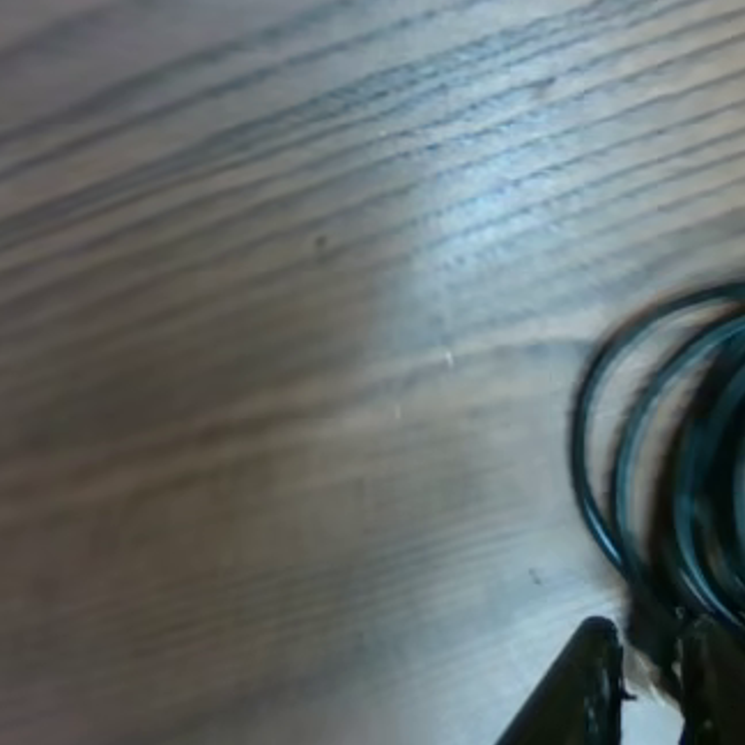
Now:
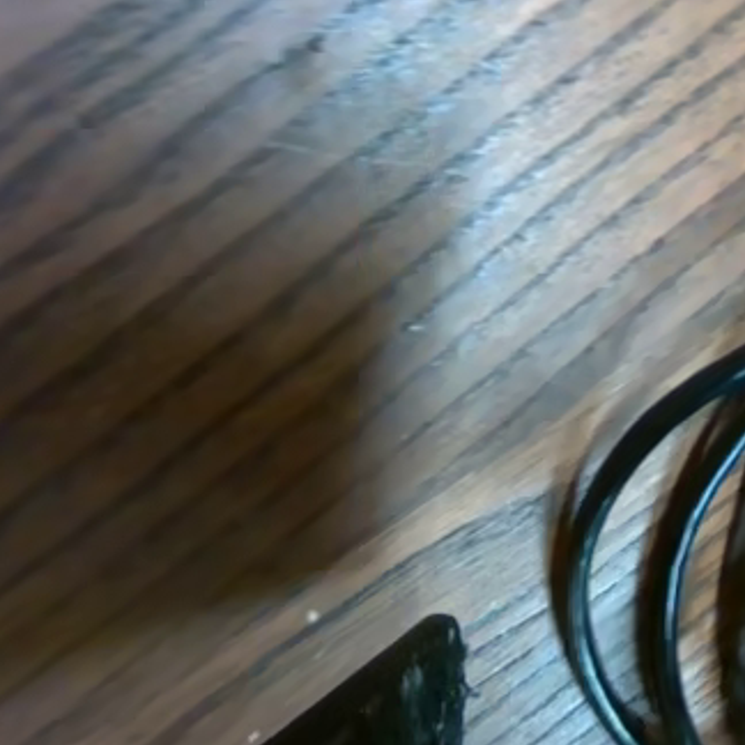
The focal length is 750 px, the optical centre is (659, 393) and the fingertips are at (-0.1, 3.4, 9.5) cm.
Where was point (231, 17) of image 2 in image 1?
[519, 59]
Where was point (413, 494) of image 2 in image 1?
[519, 312]
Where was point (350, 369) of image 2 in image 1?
[514, 236]
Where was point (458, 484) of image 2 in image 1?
[544, 318]
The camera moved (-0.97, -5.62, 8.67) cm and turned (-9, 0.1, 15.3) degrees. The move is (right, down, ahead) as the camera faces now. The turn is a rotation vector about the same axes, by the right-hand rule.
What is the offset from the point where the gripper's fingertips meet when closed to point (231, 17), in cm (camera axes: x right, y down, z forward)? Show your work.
In image 1: (519, 59)
Lens distortion: small
With the camera's turn undone = (519, 59) rotated by (9, -0.1, -15.3) degrees = (399, -37)
Disparity in x = 399 - 231 = 168 px
Pixels from centre = 399 - 659 = -260 px
Depth = (focal length · move right - pixels from centre · move ahead) / disparity = (750 · (-0.97) - (-260) · 8.67) / 168 = (-727.5 - (-2254.2)) / 168 = 1526.7 / 168 = 9.1 cm
Right of the camera ≈ -5.3 cm
Down from the camera ≈ -4.6 cm
Offset = (right, down, depth) - fingertips = (-5.3, -4.6, 9.1) - (-0.1, 3.4, 9.5) = (-5.2, -8.0, -0.4) cm
Between the fingers? no
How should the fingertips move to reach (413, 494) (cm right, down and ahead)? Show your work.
In image 1: (519, 312)
Lens distortion: small
With the camera's turn undone = (519, 312) rotated by (9, -0.1, -15.3) degrees = (481, 233)
Disparity in y = 233 - 494 = -261 px
Pixels from centre = 233 - 393 = -160 px
Depth = (focal length · move down - pixels from centre · move ahead) / disparity = (750 · (-5.62) - (-160) · 8.67) / (-261) = (-4215 - (-1387.2)) / (-261) = -2827.8 / (-261) = 10.8 cm
Right of the camera = (x - centre x) · depth / focal length = (413 - 659) · 10.8 / 750 = -3.5 cm
Down from the camera = (y - centre y) · depth / focal length = (494 - 393) · 10.8 / 750 = 1.5 cm
Offset = (right, down, depth) - fingertips = (-3.5, 1.5, 10.8) - (-0.1, 3.4, 9.5) = (-3.4, -1.9, 1.3) cm
Between the fingers? no
